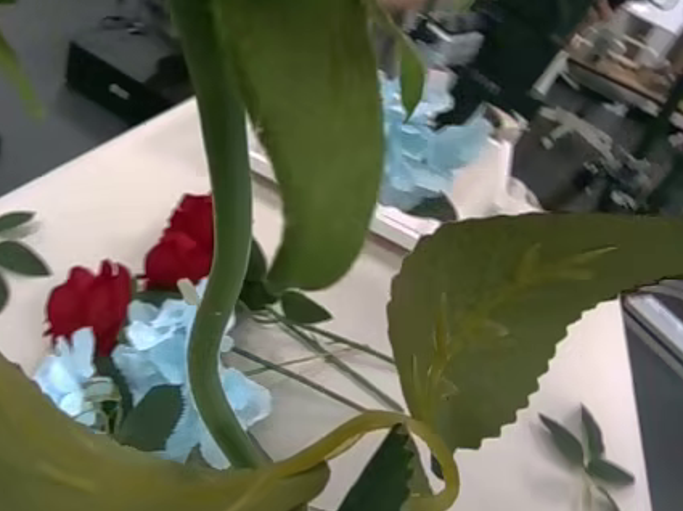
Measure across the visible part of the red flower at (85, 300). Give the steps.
Physical size ≈ 6.3 cm
Opposite edges: (53, 290), (126, 314)
Apparent size = sqrt((126 - 53)^2 + (314 - 290)^2) = 77 px
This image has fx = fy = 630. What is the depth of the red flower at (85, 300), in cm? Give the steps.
Distance from the camera = focal length * physical size / apparent size = 630 * 6.3 / 77 = 51.5 cm
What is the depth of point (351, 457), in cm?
54.0
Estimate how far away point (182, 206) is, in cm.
64.7
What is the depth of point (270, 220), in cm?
79.7
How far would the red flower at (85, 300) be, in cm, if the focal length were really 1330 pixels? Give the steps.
Distance from the camera = focal length * physical size / apparent size = 1330 * 6.3 / 77 = 108.8 cm
